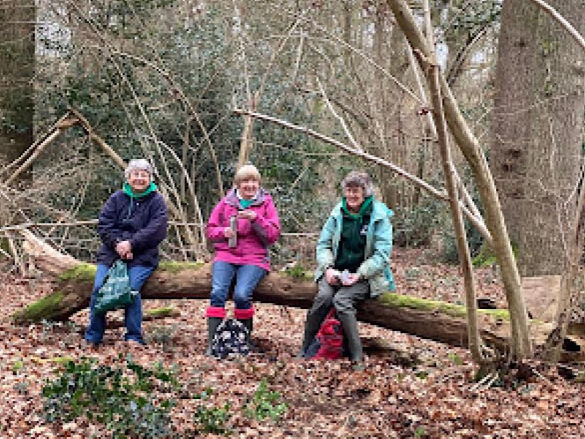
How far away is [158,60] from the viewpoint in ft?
36.7

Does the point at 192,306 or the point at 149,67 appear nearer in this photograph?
the point at 192,306

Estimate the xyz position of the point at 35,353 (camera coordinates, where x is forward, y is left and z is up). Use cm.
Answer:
(609, 211, -110)

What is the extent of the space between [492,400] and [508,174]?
592 centimetres

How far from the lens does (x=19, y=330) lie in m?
6.98

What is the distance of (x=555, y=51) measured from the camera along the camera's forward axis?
10072 millimetres

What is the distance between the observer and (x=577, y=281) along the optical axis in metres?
5.49

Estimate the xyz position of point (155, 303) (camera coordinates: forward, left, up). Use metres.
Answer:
(9.90, 1.82, -1.12)

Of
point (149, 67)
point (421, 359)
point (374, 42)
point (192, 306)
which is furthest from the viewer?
point (374, 42)

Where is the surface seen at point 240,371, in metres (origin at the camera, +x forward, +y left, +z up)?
(5.92, 0.42, -1.21)

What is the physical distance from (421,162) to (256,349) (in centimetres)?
1072

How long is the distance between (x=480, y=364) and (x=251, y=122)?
5.55m

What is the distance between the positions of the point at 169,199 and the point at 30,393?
23.0 ft

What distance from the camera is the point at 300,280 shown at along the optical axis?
6.72m

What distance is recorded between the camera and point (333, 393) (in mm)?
5468

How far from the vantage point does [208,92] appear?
12444 millimetres

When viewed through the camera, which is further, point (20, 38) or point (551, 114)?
point (20, 38)

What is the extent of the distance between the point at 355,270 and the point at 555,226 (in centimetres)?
428

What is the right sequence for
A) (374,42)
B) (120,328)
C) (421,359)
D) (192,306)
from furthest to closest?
(374,42) → (192,306) → (120,328) → (421,359)

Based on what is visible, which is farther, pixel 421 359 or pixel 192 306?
pixel 192 306

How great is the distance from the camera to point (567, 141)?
10097 millimetres

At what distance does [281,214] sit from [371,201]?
5932mm

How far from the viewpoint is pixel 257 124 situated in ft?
42.1
